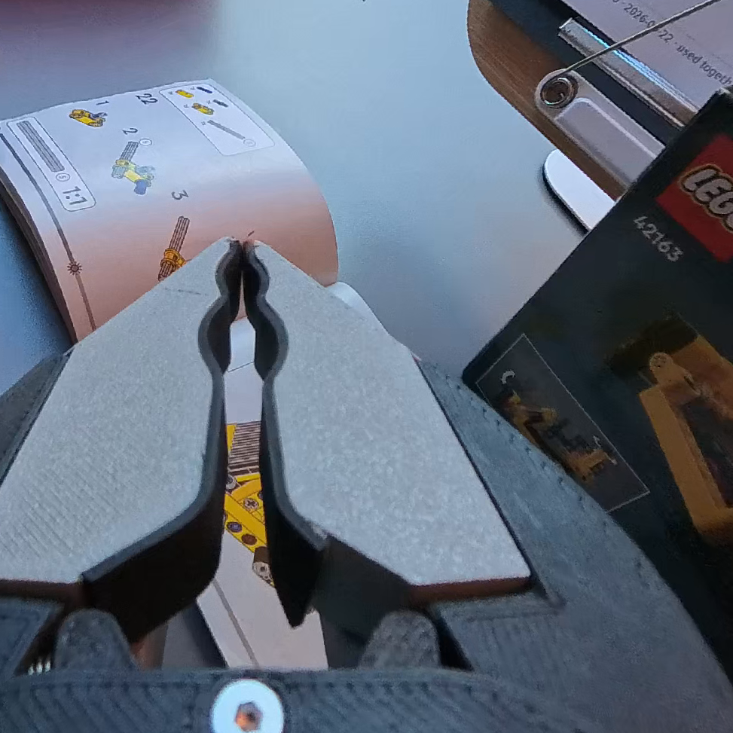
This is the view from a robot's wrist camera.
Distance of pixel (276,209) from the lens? 8.2 inches
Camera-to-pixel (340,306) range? 4.3 inches
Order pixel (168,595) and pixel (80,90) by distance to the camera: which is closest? pixel (168,595)
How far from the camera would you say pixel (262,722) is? 2.1 inches
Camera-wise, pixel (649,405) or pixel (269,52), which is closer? pixel (649,405)
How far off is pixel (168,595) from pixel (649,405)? 5.5 inches
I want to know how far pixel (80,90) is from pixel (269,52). 4.1 inches
